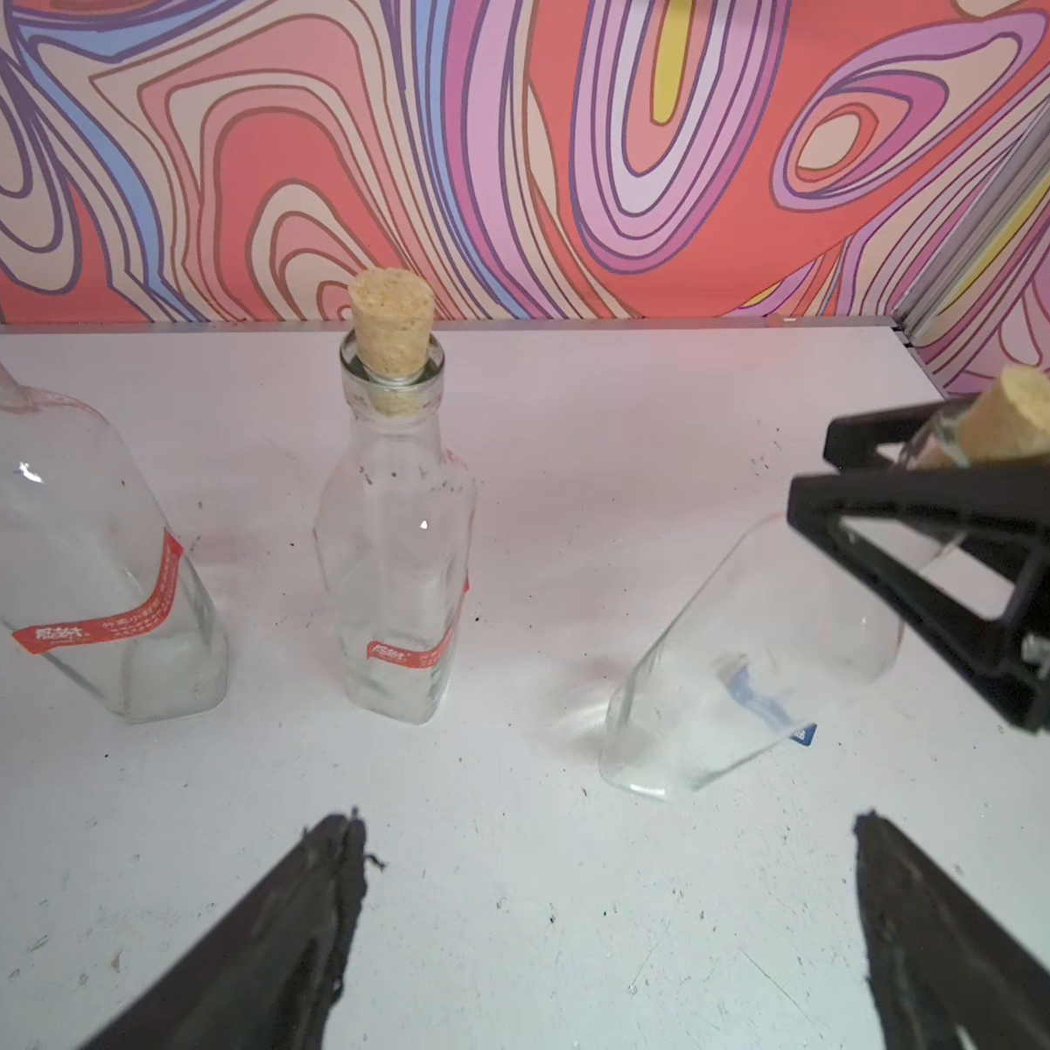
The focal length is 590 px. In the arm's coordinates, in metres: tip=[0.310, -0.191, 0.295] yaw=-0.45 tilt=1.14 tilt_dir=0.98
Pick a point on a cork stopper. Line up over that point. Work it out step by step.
Cork stopper: pixel (1020, 417)
Spot straight below the gripper: (447, 951)
Gap right in the image ≈ 0.094 m
Gap up in the image ≈ 0.082 m
Image right, in the arm's axes = (cos(yaw), sin(yaw)) = (cos(-0.45), sin(-0.45)) = (0.900, -0.435)
Image up, in the arm's axes = (-sin(yaw), cos(yaw)) = (0.435, 0.900)
Move = gap right · image right + gap up · image up = 0.094 · (0.900, -0.435) + 0.082 · (0.435, 0.900) = (0.120, 0.033) m
New position = tip + move = (0.310, -0.191) + (0.120, 0.033) = (0.430, -0.158) m
Distance to move = √(0.120² + 0.033²) = 0.124 m
Already lined up (within 0.02 m)? 0.124 ≥ 0.02, so no
